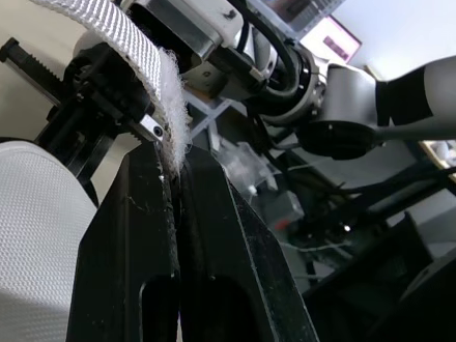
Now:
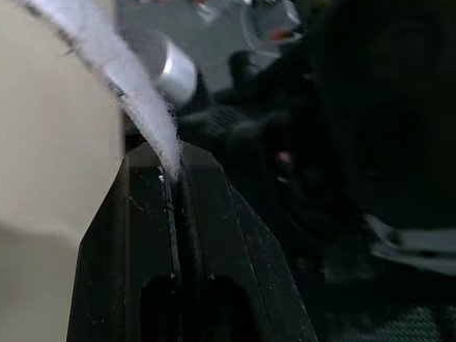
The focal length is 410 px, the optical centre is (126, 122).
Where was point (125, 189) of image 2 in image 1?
on the gripper
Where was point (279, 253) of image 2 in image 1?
on the gripper
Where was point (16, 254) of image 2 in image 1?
out of view
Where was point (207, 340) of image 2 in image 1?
on the gripper
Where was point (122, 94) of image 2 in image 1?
moved
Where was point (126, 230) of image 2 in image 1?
on the gripper
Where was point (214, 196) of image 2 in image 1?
on the gripper
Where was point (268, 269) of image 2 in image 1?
on the gripper
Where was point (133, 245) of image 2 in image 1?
on the gripper
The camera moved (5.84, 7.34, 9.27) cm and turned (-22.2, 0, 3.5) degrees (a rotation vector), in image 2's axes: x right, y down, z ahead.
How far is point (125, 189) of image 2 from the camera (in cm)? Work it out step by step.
In image 1: it moves with the camera, so can't triangulate
Depth by eye ≈ 7.1 cm
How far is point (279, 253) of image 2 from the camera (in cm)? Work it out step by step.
In image 1: it moves with the camera, so can't triangulate
Depth by eye ≈ 6.6 cm
